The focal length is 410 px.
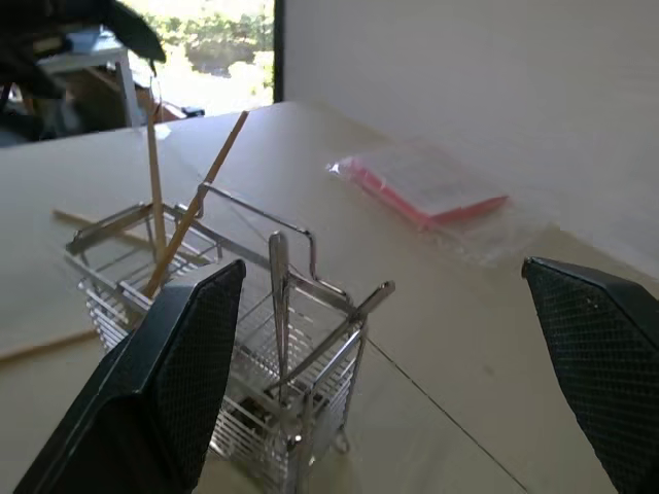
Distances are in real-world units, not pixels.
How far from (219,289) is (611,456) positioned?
0.08m

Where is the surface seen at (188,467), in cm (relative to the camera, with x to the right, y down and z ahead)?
(-2.2, 3.7, 6.6)

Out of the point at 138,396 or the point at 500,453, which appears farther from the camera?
the point at 500,453

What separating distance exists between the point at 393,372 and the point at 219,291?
0.34 m

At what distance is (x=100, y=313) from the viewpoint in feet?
1.03

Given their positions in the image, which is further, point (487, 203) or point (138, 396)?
point (487, 203)

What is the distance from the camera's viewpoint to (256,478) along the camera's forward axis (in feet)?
0.99

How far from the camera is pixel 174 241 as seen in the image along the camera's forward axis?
0.28 m

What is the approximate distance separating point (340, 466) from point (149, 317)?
29.8 centimetres

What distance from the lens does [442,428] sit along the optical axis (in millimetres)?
353

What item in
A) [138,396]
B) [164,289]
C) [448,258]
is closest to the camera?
[138,396]

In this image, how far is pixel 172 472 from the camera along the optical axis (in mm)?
63

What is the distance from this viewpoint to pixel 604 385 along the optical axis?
7.1 cm

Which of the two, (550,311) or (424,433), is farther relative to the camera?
(424,433)

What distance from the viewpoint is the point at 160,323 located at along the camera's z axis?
0.220ft

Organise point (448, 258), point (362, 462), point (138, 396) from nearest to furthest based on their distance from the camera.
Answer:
point (138, 396) < point (362, 462) < point (448, 258)

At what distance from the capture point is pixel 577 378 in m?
0.08

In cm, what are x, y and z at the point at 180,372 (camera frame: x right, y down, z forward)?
(-2.3, 2.0, 6.4)

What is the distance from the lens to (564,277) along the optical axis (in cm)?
8.5

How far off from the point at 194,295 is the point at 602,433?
7.9 cm

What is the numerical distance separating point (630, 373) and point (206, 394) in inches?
2.86

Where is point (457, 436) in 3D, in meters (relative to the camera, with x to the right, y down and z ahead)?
(0.116, 0.164, 0.347)
